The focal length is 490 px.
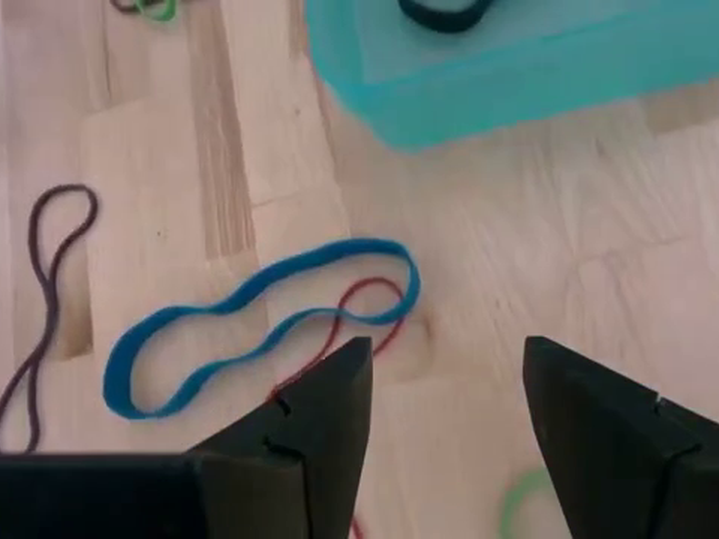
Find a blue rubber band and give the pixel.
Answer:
(240, 325)

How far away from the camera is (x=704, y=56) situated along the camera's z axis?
17.8 centimetres

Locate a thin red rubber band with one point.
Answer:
[399,292]

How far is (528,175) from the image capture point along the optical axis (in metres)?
0.210

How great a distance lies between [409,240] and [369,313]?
0.038 metres

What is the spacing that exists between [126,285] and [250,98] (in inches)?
4.54

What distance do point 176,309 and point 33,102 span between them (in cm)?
16.4

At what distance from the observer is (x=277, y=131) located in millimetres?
250

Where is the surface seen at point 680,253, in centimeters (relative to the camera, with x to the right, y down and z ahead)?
(13.2, -0.6, 18.7)

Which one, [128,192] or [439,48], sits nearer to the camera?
[439,48]

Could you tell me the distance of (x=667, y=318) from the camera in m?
0.185

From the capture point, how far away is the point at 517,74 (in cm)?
17.4

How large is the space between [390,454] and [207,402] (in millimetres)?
90

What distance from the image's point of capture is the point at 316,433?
0.064 metres

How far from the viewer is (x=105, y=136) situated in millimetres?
279

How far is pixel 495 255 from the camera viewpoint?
208 mm

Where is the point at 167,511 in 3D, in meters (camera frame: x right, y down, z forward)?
(-0.014, 0.018, 0.037)

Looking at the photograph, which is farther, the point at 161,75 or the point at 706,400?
the point at 161,75

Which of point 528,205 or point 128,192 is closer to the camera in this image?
point 528,205
